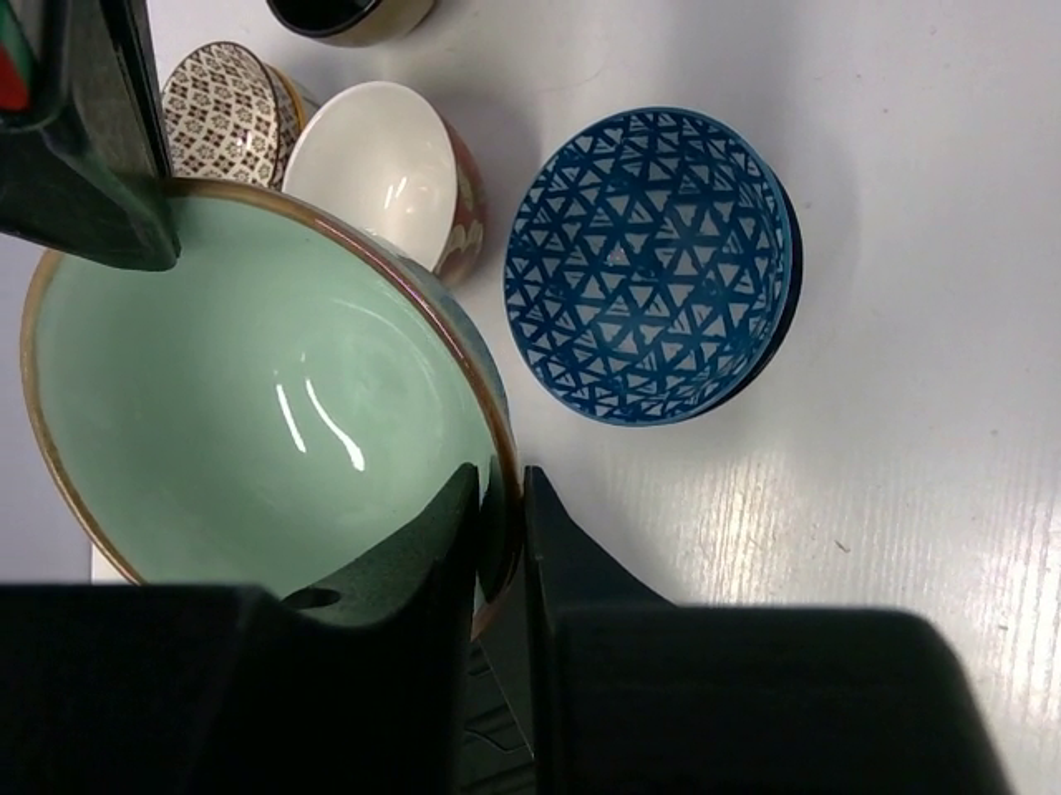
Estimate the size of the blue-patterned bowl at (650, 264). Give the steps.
True size ≈ 11.5 cm
Opposite edges: (649, 110), (649, 423)
Size in pixels = 423 − 110 = 313 px
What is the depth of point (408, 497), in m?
0.17
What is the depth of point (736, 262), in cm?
26.3
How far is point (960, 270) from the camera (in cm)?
25.0
